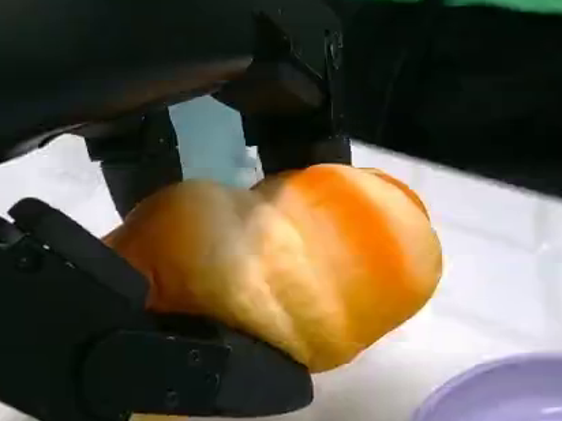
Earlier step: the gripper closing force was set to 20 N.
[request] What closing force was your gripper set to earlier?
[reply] My gripper's closing force was set to 20 N.
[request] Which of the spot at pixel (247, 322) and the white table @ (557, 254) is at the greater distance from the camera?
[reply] white table @ (557, 254)
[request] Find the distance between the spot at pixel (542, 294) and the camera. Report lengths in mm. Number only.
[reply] 296
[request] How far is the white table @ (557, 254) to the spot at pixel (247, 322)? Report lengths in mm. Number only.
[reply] 293
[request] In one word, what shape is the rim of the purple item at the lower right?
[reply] Round
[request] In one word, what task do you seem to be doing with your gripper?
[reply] Grasping
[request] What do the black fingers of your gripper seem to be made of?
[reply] They seem to be made of hard black plastic, possibly with some metal parts.
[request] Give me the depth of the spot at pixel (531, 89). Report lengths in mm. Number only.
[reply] 626
